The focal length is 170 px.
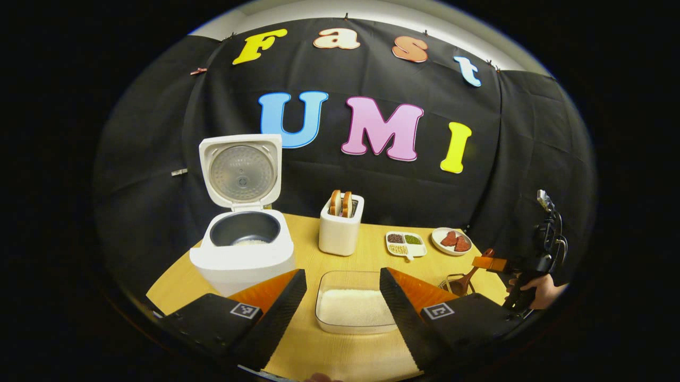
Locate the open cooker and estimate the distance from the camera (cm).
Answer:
(241, 233), 46.0 cm

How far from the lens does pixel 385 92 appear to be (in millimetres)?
618

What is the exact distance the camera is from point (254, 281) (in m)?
0.259

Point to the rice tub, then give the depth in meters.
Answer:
(354, 307), 0.331 meters

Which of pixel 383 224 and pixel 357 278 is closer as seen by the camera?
pixel 357 278

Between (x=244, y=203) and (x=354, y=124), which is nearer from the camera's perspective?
(x=244, y=203)

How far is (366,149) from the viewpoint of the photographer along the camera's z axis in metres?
0.732

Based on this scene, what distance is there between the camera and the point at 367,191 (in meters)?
0.805

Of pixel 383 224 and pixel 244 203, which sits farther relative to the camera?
pixel 383 224

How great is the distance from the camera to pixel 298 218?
77.3 cm

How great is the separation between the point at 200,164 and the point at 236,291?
2.758 feet

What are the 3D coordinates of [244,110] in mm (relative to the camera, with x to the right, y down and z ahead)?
(-479, -481, 649)

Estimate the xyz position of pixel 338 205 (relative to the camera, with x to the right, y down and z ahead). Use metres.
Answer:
(-0.008, 0.041, 0.559)

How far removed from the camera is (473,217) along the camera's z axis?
863 mm

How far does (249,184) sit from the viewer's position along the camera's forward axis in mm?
469

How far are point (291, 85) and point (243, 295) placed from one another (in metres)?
0.863

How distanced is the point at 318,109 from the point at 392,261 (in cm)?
77.0

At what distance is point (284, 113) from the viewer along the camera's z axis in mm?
671

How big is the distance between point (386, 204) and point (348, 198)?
35.0 centimetres
